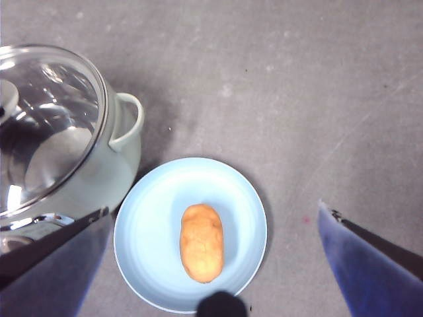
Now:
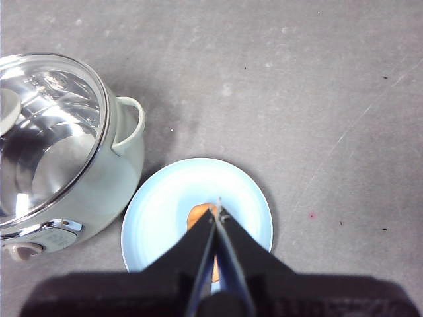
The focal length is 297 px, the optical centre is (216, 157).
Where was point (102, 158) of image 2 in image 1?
[99, 153]
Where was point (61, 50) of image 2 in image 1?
[61, 43]
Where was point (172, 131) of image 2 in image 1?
[170, 129]
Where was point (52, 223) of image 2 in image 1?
[45, 217]
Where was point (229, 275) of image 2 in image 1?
on the gripper
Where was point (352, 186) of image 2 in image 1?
[348, 193]
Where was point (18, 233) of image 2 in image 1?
[9, 226]
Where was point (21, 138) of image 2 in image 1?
[16, 130]
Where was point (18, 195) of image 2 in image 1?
[11, 187]
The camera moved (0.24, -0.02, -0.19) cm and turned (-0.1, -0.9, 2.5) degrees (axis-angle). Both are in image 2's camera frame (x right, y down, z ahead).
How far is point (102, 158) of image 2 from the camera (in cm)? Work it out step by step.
Same point in image 1: (99, 153)
Lens distortion: small
With the camera's turn undone = (99, 153) rotated by (0.1, 0.9, -2.5) degrees = (104, 157)
Shift in x = 104 - 102 = 2 px, too small to triangulate
Depth by eye ≈ 32.5 cm
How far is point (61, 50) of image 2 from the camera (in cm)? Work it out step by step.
Same point in image 1: (61, 43)
Lens distortion: small
With the camera's turn undone = (61, 43) rotated by (0.1, 0.9, -2.5) degrees = (62, 50)
Shift in x = 62 - 61 = 1 px, too small to triangulate
Depth by eye ≈ 59.3 cm
